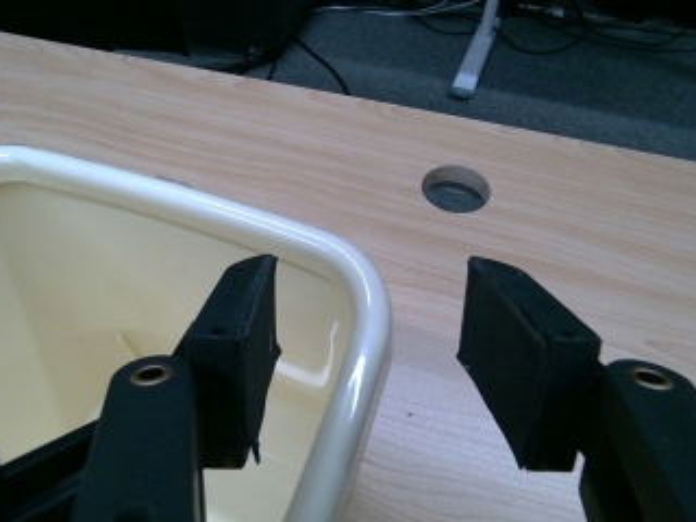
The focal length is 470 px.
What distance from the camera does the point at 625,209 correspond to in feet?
1.120

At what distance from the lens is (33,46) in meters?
0.485

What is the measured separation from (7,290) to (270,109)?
0.936ft

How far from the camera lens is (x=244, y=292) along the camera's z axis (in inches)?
3.32

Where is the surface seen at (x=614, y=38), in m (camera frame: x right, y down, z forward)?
(0.949, -0.796, 1.711)

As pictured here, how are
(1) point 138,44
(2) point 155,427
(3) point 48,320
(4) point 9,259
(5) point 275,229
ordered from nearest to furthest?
(2) point 155,427
(5) point 275,229
(4) point 9,259
(3) point 48,320
(1) point 138,44

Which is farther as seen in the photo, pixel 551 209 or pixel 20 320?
pixel 551 209

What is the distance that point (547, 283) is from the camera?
0.997 feet

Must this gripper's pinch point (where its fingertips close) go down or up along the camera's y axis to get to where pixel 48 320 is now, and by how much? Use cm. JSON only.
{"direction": "down", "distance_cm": 2.0}

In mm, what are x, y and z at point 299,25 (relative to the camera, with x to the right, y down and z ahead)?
(-182, -871, 1732)

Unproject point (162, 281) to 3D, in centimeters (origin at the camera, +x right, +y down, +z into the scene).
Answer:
(-7.2, 0.8, 17.9)

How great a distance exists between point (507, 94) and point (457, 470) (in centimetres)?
148.9

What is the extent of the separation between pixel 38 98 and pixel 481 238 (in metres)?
0.418

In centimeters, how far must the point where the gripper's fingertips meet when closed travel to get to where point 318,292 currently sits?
2.9

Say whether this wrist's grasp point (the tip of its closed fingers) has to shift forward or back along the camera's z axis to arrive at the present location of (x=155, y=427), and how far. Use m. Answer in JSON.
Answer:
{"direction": "back", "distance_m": 0.056}

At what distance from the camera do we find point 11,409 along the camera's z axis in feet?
0.645

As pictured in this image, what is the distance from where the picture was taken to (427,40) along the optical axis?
1714mm

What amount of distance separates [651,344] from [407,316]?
0.461 feet

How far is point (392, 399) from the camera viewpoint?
260 mm

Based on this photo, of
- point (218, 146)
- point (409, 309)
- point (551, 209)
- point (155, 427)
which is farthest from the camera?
point (218, 146)

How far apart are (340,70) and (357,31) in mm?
265

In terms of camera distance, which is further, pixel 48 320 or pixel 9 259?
pixel 48 320

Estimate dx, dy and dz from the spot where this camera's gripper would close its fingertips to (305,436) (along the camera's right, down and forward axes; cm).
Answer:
(-2.6, 8.1, 12.2)

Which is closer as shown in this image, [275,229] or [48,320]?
[275,229]

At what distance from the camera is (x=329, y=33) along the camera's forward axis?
68.89 inches

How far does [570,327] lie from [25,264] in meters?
0.191

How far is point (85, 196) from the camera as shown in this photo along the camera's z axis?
0.157 meters
